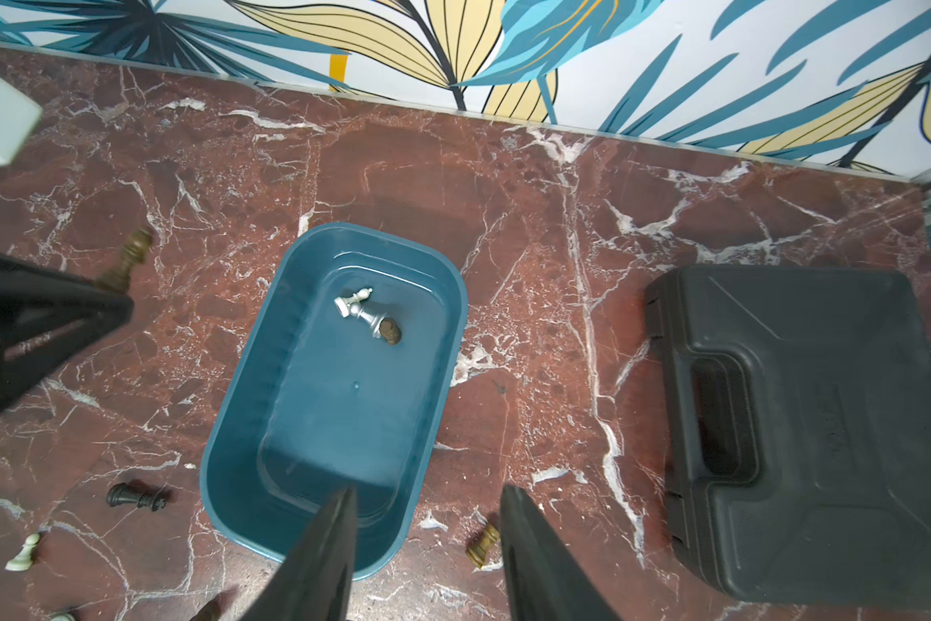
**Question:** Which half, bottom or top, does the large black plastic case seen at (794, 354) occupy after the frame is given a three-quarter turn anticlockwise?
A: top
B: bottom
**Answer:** B

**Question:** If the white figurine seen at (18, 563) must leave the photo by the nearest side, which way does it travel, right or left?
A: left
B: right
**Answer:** A

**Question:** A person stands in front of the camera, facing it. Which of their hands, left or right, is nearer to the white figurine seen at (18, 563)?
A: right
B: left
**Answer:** A

